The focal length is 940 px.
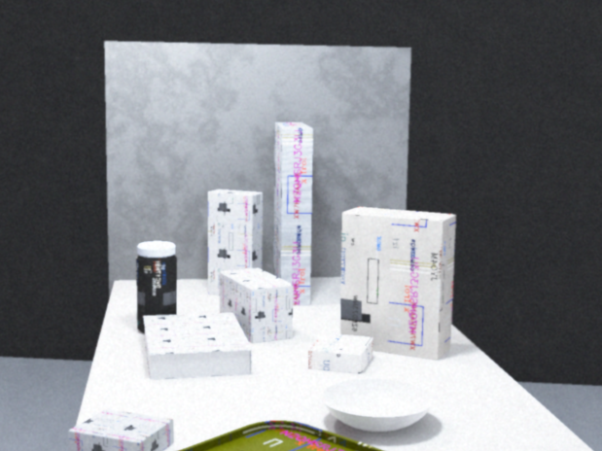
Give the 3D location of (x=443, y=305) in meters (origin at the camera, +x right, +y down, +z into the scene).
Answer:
(0.204, 0.114, 1.337)

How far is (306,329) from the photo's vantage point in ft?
4.877

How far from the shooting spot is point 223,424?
107.9 centimetres

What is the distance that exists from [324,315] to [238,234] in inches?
8.67

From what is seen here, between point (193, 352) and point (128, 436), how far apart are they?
0.278m

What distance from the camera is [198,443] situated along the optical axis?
3.247ft

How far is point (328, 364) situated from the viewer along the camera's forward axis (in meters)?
1.275

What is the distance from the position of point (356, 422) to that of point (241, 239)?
67.5cm

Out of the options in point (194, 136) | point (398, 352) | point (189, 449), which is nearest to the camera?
point (189, 449)

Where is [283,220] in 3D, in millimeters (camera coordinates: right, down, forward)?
(-30, -9, 1604)

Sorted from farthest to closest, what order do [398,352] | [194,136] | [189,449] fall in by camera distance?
[194,136]
[398,352]
[189,449]

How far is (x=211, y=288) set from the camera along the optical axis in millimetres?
1701

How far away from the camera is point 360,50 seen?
180.4 cm

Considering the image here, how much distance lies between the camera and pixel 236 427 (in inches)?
42.14

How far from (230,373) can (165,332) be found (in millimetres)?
130

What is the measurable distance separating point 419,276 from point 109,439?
0.533 meters

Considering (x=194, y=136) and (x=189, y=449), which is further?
(x=194, y=136)

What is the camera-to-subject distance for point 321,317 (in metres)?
1.559

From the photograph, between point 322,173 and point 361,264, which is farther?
point 322,173

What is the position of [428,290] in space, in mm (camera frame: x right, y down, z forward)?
(179, 91, 1320)

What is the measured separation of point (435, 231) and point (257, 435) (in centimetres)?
42.0

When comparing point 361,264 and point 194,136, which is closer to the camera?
point 361,264

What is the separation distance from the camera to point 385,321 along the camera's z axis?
135.5 centimetres
